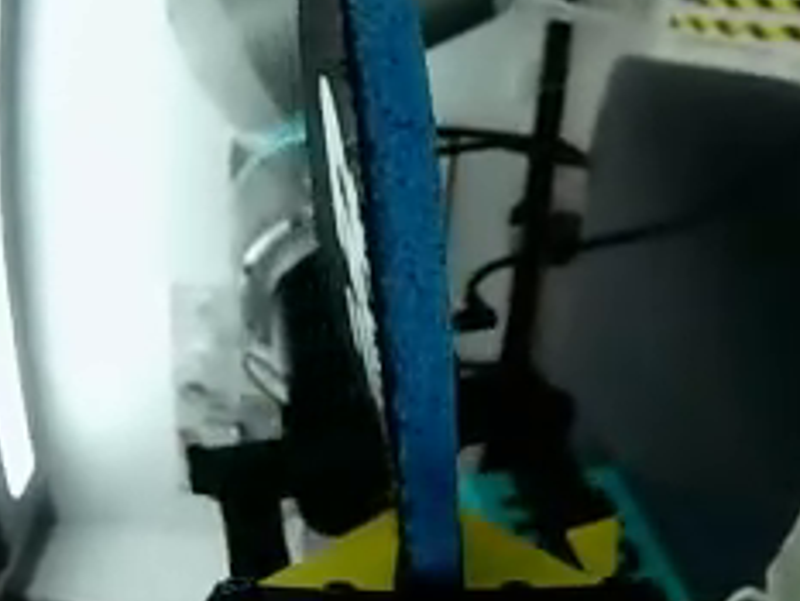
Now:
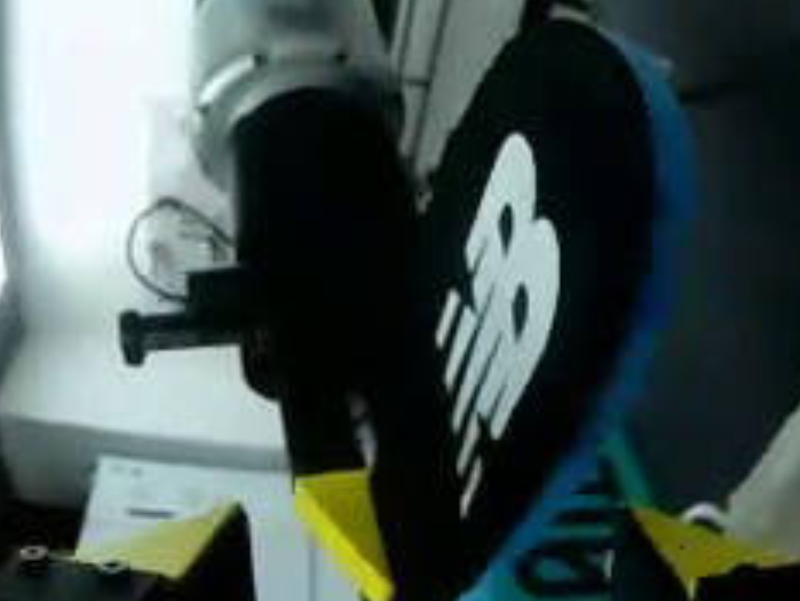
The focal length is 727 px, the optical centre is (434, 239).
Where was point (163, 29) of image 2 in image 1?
[181, 217]
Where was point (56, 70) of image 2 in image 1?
[76, 257]
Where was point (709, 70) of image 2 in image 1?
[694, 197]
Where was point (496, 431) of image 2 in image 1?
moved
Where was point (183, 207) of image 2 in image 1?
[208, 393]
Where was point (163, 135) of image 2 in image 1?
[182, 323]
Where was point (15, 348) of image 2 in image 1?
[47, 536]
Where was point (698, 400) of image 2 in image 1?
[731, 508]
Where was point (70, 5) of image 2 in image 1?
[86, 192]
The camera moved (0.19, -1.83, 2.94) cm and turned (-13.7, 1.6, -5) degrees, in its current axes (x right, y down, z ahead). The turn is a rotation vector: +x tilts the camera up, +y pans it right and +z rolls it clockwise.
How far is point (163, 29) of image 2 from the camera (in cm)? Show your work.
In image 1: (181, 217)
Lens distortion: too large to triangulate
Estimated depth ≈ 288.5 cm
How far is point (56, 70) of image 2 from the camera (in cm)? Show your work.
In image 1: (76, 257)
Lens distortion: too large to triangulate
Estimated depth ≈ 293.5 cm
